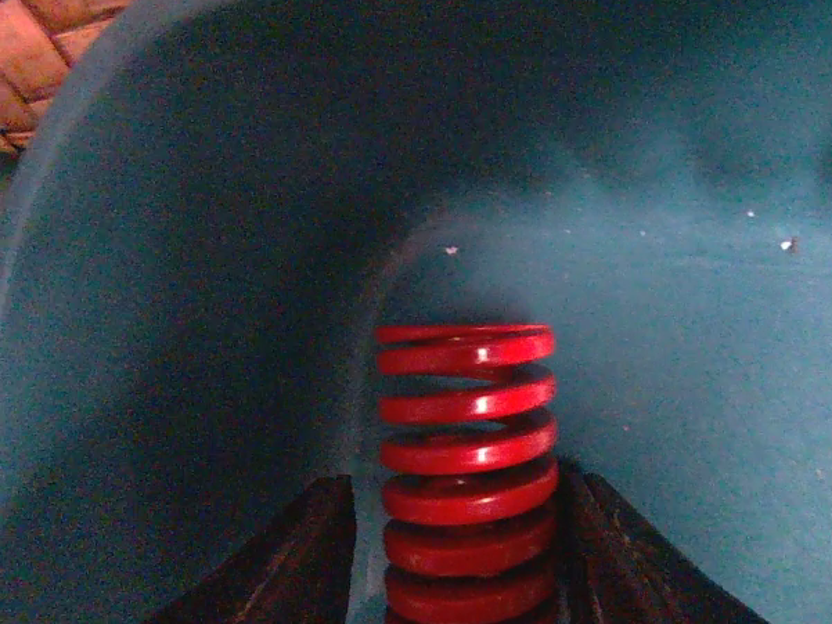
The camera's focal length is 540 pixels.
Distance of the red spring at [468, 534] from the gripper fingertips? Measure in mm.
16
